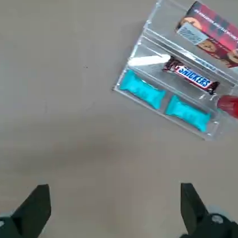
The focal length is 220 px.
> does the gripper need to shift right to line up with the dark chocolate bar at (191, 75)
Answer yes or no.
yes
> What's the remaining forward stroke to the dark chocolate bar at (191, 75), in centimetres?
39.3 centimetres
